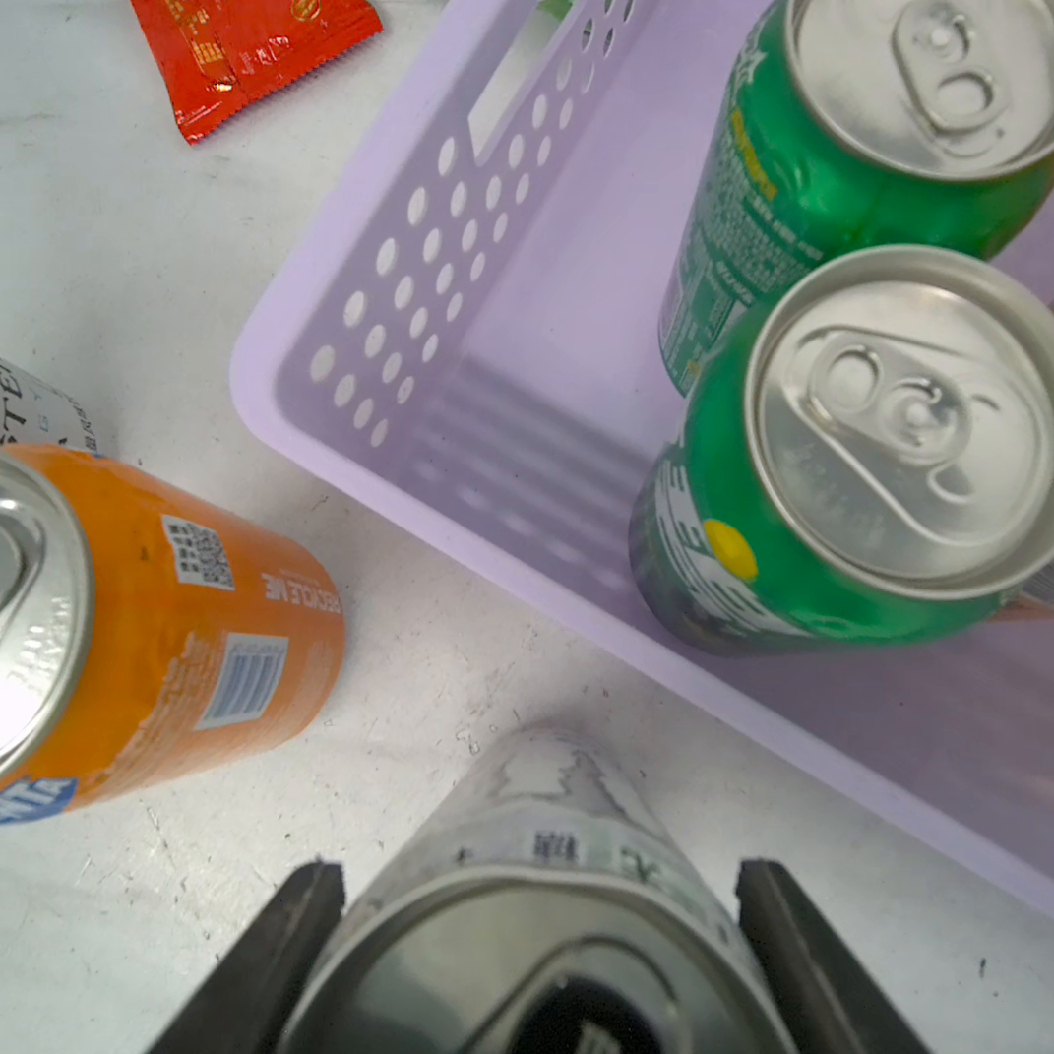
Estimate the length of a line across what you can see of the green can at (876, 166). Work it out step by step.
Actual size ≈ 6.1 cm
Edge pixels: (719, 121), (1034, 213)
Size in the image = √((1034 − 719)² + (213 − 121)²) = 328 px
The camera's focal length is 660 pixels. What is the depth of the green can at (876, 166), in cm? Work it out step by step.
Distance = focal length × actual size ÷ size in the image = 660 × 6.1 ÷ 328 = 12.3 cm
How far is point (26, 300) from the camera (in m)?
0.243
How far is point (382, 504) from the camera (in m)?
0.141
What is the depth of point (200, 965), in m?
0.200
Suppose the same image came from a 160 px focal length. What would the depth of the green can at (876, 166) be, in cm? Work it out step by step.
Distance = focal length × actual size ÷ size in the image = 160 × 6.1 ÷ 328 = 3.0 cm
